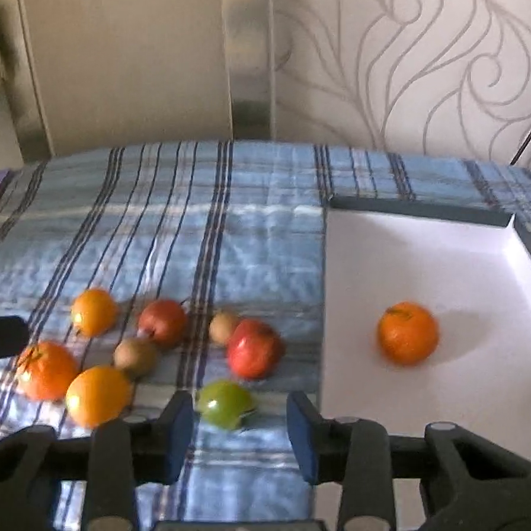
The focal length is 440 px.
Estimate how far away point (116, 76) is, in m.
0.532
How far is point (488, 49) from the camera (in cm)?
48.1
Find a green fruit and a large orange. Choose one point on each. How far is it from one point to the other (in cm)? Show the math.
Green fruit: at (224, 404), depth ≈ 22.5 cm
Large orange: at (408, 332), depth ≈ 24.0 cm
Offset across the image ≈ 11.1 cm
Depth offset = 24.0 − 22.5 = 1.5 cm
Total distance = √(offset across the image² + depth offset²) = √(11.1² + 1.5²) = 11.2 cm
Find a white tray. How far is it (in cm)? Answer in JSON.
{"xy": [467, 265], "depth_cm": 32.5}
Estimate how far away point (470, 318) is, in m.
0.282
